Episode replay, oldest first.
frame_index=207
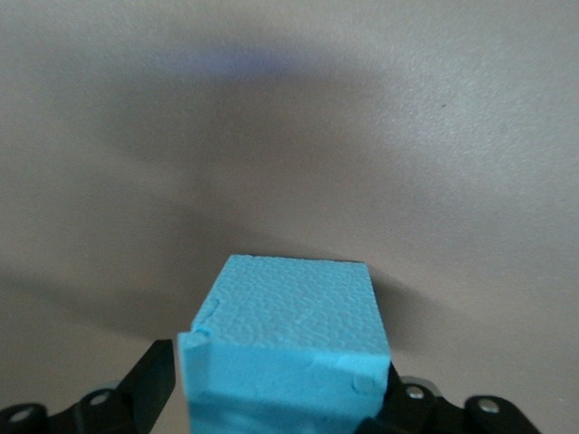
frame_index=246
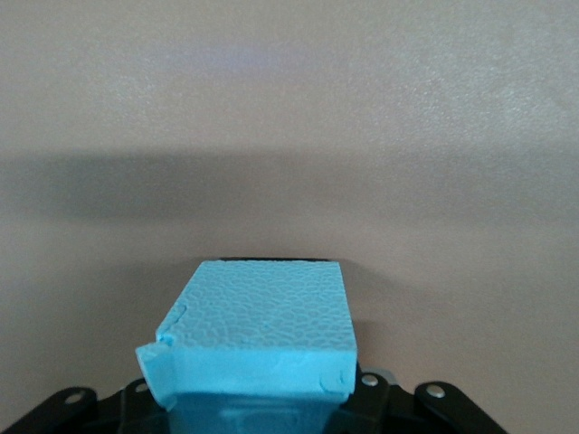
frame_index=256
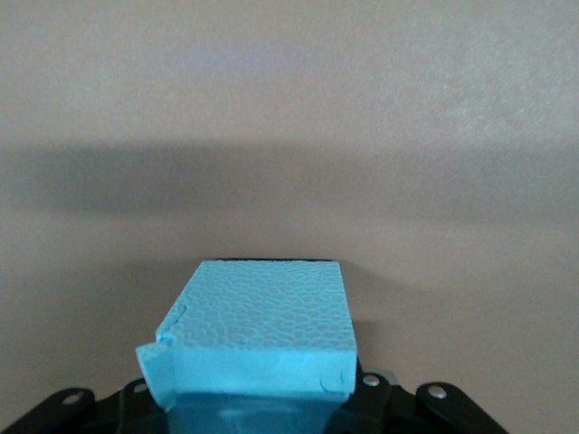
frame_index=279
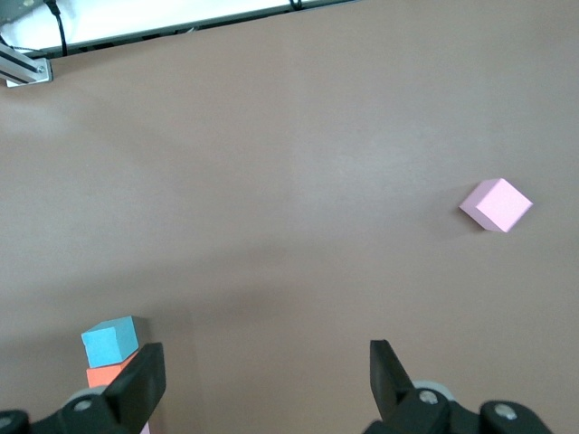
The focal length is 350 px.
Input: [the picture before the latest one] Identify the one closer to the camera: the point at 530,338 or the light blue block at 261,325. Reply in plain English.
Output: The light blue block at 261,325.
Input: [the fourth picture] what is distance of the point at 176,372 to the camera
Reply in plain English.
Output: Looks like 642 mm.
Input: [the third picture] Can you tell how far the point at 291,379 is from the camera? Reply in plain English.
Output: 98 mm, roughly.
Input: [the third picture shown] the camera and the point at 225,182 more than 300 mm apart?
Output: nope
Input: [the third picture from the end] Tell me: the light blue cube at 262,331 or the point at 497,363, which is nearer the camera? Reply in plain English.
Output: That's the light blue cube at 262,331.
